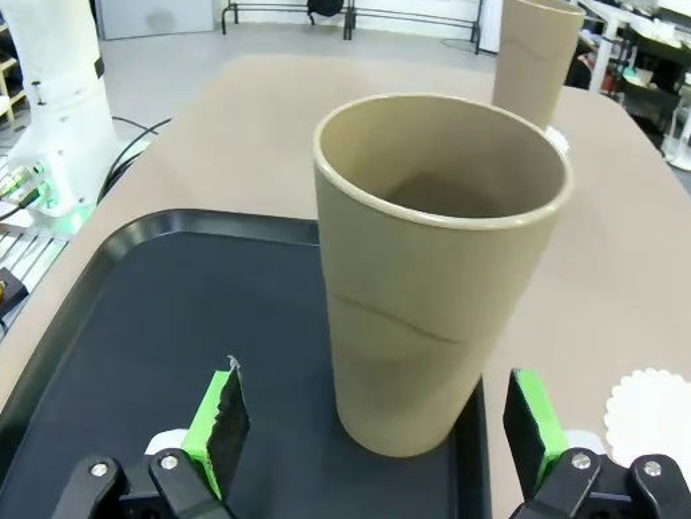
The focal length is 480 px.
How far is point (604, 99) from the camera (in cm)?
65.7
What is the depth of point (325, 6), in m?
3.393
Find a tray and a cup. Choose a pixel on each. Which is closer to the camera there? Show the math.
Tray: at (189, 289), depth ≈ 30.9 cm
Cup: at (444, 190), depth ≈ 20.5 cm
Comparison: 20.5 < 30.9
Answer: cup
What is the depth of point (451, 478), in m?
0.222
